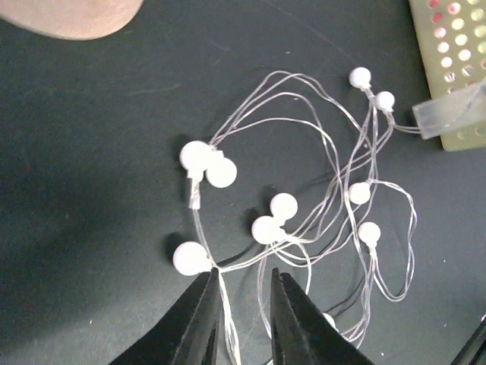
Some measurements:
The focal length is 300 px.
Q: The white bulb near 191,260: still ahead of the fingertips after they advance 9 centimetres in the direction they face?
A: no
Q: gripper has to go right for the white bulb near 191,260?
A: no
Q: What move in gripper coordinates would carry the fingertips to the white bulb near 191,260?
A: 2.6 centimetres left; 2.0 centimetres down; 3.7 centimetres forward
